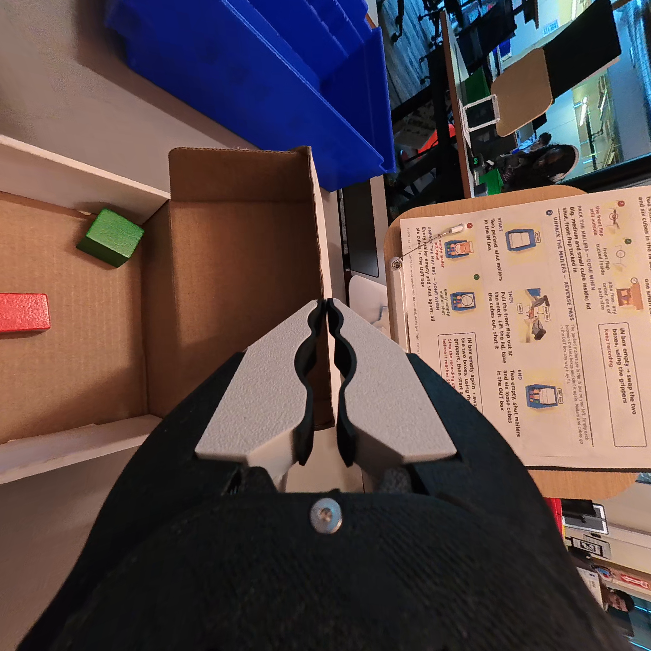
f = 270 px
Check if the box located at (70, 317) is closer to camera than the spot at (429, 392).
No.

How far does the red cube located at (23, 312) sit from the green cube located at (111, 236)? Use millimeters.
64 mm.

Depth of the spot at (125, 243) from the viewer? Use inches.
7.3 in.

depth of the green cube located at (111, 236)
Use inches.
7.0 in.

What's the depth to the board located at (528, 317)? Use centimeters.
30.4 cm.

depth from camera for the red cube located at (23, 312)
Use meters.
0.147 m.

